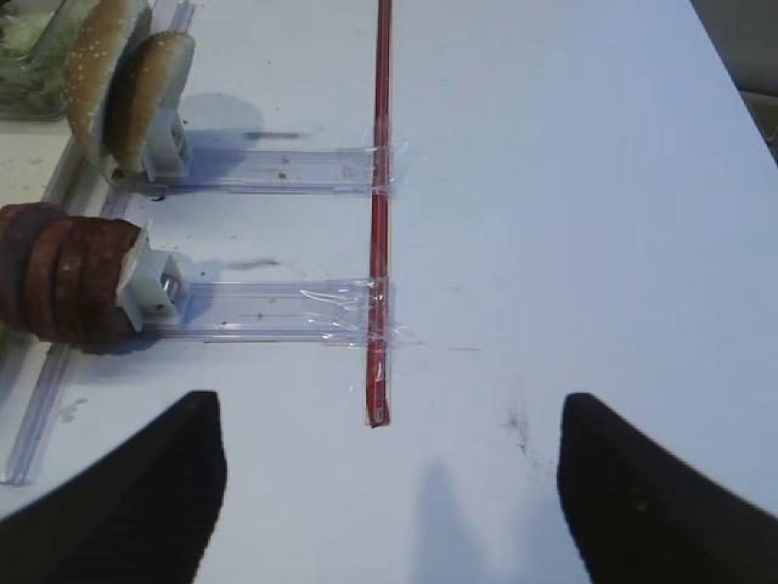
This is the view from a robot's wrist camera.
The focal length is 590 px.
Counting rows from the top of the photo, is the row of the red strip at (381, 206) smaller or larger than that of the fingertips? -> The row number is smaller for the red strip at (381, 206).
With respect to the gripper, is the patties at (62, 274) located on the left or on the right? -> Left!
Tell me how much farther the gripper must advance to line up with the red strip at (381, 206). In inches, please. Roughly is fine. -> 11 inches ahead.
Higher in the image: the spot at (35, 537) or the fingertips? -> The fingertips are higher in the image.
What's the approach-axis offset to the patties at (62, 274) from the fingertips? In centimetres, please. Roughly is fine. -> 16 centimetres.
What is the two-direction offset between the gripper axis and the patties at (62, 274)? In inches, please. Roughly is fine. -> Move the gripper 6 inches to the left and 1 inch down.
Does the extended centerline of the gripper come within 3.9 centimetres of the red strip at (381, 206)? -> yes
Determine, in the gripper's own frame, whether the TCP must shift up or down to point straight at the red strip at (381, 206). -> It's down in the gripper's frame.
